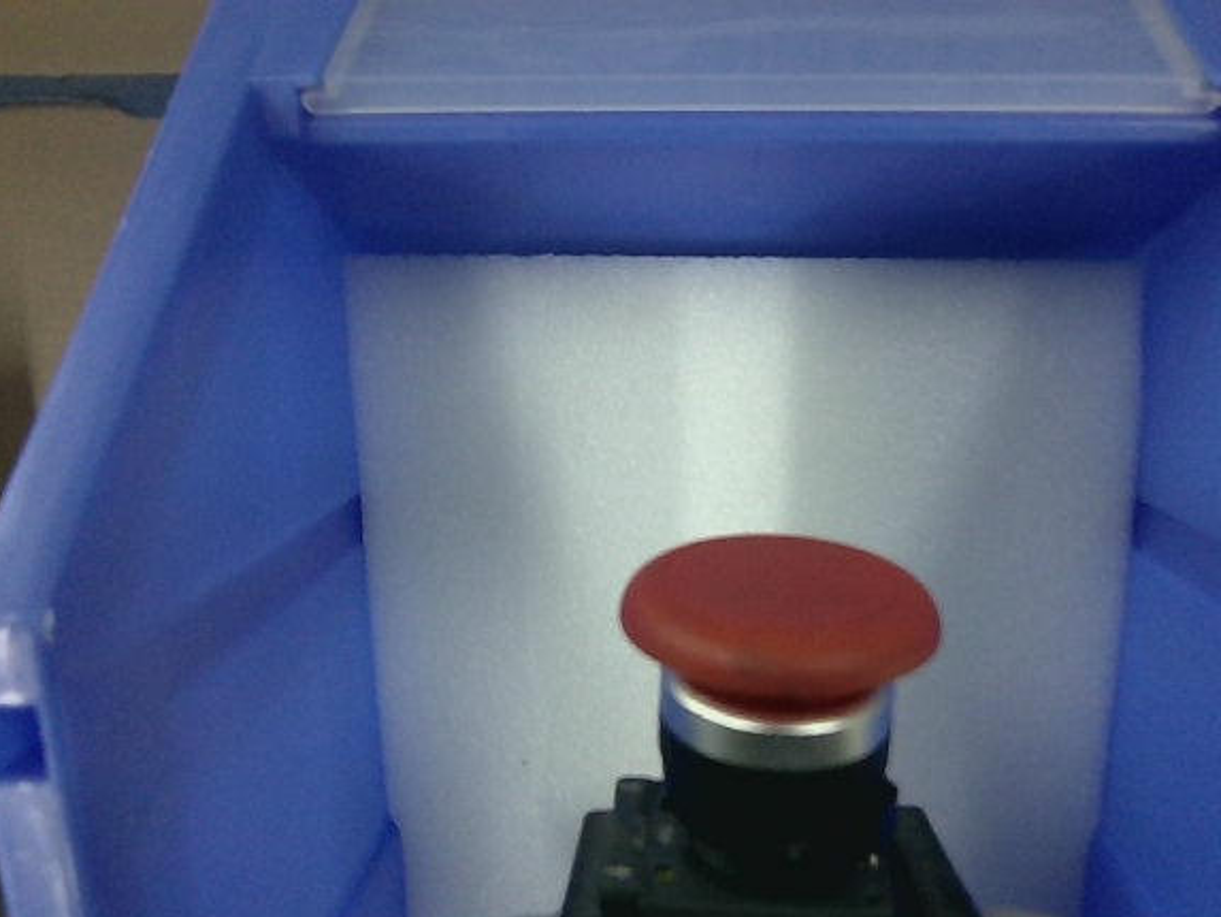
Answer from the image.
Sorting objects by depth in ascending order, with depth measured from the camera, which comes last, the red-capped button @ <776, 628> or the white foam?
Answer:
The white foam.
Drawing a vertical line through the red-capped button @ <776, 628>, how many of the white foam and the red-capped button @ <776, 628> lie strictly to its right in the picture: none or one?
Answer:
None.
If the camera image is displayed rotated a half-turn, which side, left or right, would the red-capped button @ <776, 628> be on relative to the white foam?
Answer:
Left.
